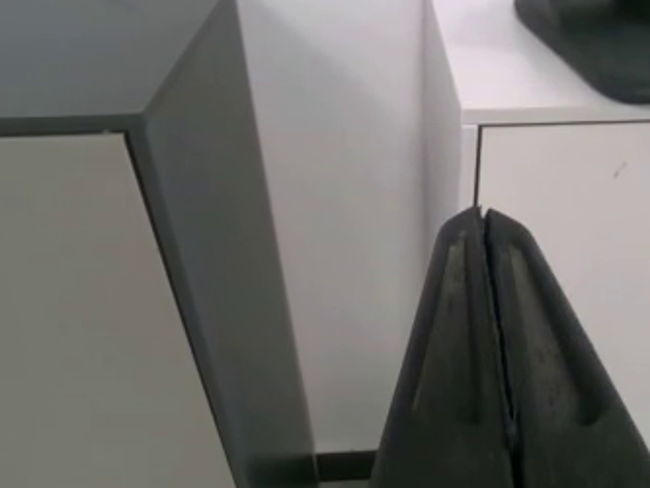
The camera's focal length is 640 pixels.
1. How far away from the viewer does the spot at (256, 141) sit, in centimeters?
Roughly 68.0 cm
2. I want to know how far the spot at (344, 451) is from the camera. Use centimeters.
Roughly 100.2 cm
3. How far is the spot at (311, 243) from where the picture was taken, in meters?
Roughly 0.783 m
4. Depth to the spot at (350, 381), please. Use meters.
Roughly 0.951 m
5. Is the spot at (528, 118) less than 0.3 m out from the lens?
No
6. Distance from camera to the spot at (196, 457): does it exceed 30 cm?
Yes
